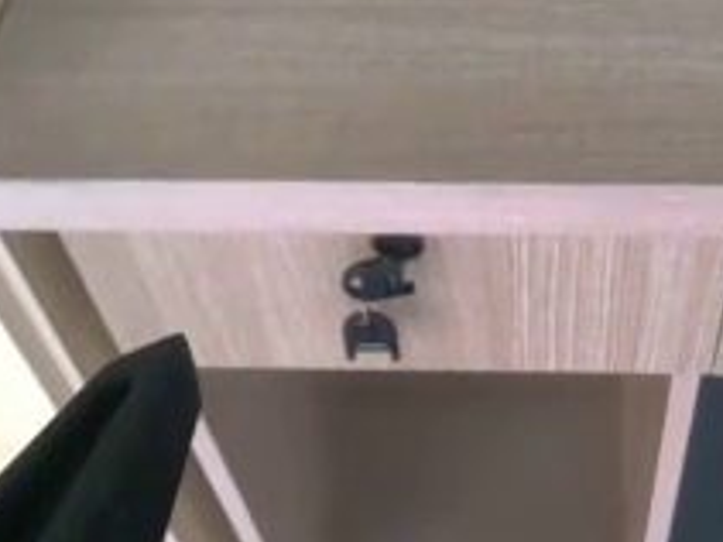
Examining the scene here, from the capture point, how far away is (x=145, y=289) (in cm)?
49.7

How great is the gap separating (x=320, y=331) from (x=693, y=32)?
0.203 metres

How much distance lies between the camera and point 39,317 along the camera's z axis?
510 mm

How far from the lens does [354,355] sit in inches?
19.64

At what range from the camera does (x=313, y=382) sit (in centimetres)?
93.1

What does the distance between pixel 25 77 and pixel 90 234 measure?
6.5 cm

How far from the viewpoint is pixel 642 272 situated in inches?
17.82

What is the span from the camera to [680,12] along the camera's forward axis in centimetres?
47.0

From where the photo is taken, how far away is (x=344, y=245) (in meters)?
0.459

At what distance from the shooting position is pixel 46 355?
0.529 metres

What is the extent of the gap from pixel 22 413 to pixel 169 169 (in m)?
0.184

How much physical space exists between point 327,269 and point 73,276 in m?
0.119

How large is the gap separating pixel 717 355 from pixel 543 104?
14.8 cm

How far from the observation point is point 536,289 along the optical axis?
0.470 meters

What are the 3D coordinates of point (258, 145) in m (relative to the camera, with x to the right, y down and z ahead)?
(-0.036, -0.045, 0.438)

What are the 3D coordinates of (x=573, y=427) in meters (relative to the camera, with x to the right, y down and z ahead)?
(0.194, 0.141, 0.999)

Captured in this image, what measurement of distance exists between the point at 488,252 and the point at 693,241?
8.2cm

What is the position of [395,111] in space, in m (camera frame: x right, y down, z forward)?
(0.015, -0.060, 0.443)
